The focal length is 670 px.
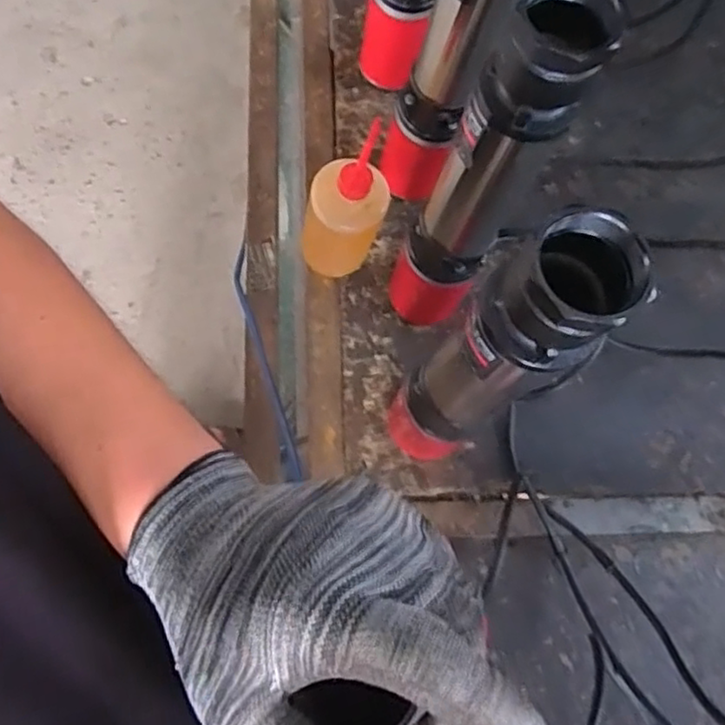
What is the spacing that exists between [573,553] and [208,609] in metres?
0.519

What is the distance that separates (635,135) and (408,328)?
14.54 inches

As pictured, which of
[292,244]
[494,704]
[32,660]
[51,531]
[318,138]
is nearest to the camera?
[494,704]

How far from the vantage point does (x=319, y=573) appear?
0.779 feet

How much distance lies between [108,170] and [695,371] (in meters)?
1.342

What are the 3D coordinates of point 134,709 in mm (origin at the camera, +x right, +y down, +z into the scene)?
(-93, 139, 289)

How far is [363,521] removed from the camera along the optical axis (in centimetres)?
26.0

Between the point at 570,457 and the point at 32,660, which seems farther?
the point at 570,457

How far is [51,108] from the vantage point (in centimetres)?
155.7

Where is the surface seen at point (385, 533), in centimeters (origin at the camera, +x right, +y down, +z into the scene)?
(0.8, 6.2, 26.0)

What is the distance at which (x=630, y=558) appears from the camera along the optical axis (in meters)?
0.710

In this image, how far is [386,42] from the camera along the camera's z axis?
77.2 centimetres

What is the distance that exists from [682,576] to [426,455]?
275 millimetres

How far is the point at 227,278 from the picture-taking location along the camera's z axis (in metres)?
1.550

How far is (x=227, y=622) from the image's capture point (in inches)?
9.79

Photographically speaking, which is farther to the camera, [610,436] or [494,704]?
[610,436]

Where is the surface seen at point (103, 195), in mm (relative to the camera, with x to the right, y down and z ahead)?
(-615, -396, 1533)

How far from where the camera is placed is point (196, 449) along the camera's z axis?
1.050ft

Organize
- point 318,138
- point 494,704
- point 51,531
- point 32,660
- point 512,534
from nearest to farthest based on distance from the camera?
point 494,704, point 32,660, point 51,531, point 512,534, point 318,138

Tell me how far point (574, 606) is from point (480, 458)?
0.157 metres

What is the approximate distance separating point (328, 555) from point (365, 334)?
1.663ft

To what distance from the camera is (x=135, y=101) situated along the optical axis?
62.47 inches

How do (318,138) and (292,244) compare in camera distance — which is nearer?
(318,138)
